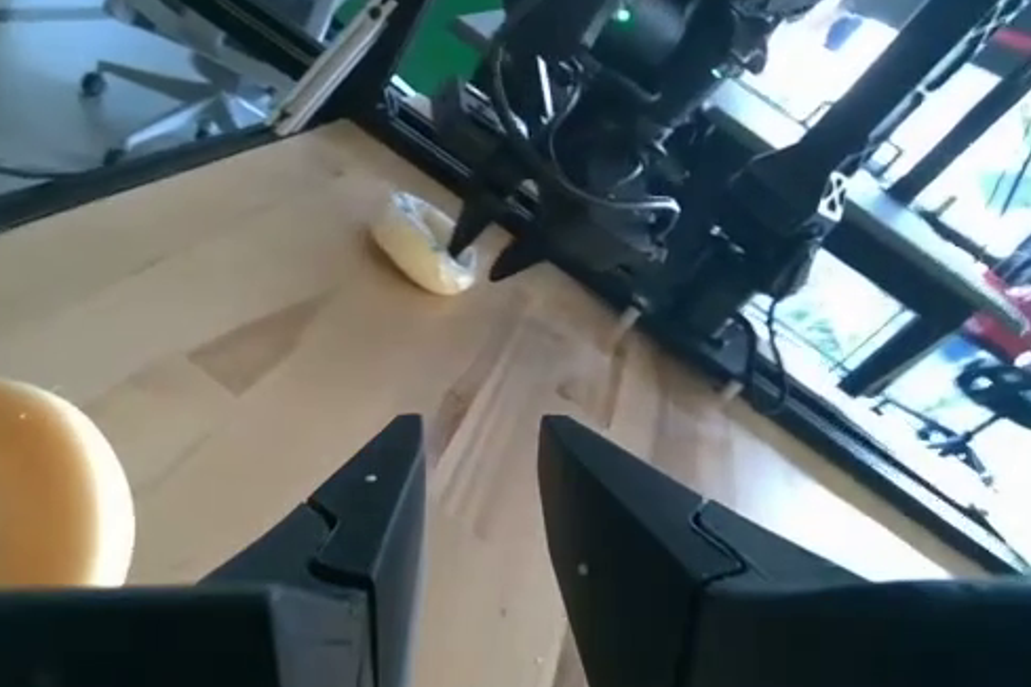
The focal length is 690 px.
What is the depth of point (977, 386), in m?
2.940
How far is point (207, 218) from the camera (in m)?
0.396
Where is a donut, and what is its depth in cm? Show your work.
Location: (412, 228)
Opposite edges: (386, 204), (469, 288)
Apparent size = sqrt((469 - 386)^2 + (288 - 204)^2) = 118 px
Real size ≈ 7.8 cm
Depth = focal length * real size / apparent size = 690 * 7.8 / 118 = 45.6 cm
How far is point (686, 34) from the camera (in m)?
0.366
